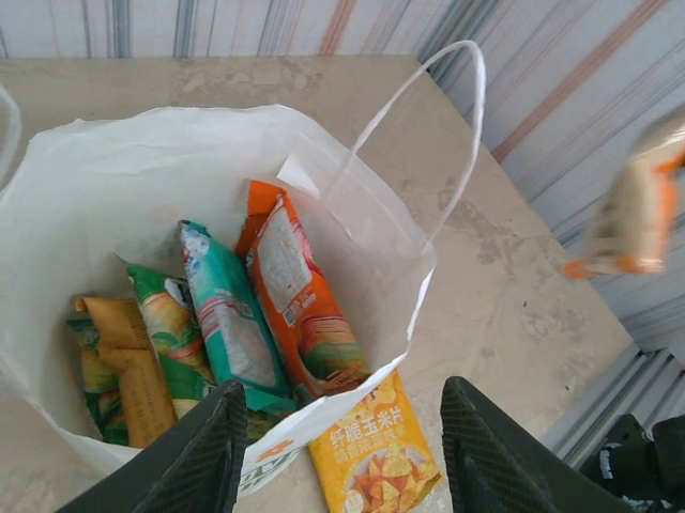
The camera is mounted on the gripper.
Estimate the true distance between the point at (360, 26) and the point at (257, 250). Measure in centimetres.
About 58.4 centimetres apart.

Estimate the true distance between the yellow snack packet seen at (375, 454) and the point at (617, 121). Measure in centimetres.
About 67.4 centimetres apart.

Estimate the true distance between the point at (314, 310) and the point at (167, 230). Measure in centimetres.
About 13.5 centimetres apart.

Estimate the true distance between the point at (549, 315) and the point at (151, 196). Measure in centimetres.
About 60.8 centimetres apart.

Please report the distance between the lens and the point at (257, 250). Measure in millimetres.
About 344 millimetres.

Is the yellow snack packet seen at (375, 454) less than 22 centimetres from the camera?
no

